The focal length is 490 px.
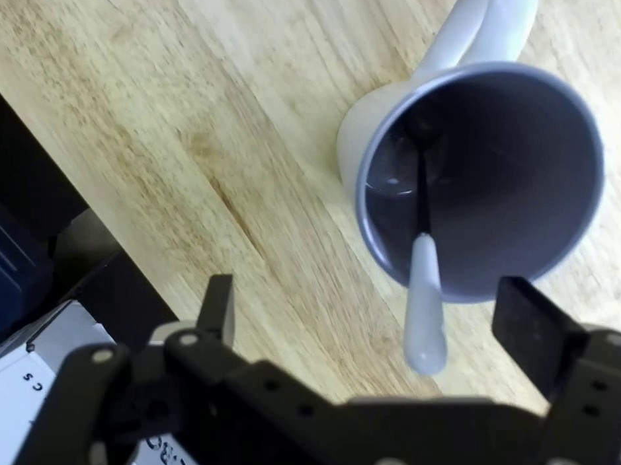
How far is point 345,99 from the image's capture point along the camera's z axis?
0.282 metres

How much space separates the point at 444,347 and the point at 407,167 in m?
0.159

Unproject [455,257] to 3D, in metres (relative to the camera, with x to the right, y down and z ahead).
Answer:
(0.060, 0.010, 0.208)

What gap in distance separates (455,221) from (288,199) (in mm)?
104

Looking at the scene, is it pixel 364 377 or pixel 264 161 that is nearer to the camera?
pixel 264 161

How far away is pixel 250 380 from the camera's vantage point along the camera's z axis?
0.092 m

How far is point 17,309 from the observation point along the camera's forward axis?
1.772 ft

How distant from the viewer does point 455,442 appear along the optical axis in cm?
8.7

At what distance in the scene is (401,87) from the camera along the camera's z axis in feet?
0.703

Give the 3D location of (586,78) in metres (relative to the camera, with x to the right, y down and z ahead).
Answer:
(0.155, -0.087, 0.287)

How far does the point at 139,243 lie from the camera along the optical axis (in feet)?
0.985

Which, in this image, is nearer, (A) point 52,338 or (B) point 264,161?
(B) point 264,161

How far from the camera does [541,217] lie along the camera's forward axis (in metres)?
0.195

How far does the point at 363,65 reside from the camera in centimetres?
27.6

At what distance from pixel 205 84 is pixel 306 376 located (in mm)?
204

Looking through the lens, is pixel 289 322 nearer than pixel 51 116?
No

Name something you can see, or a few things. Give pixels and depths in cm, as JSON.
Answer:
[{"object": "spoon", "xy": [424, 307], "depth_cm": 15.3}]
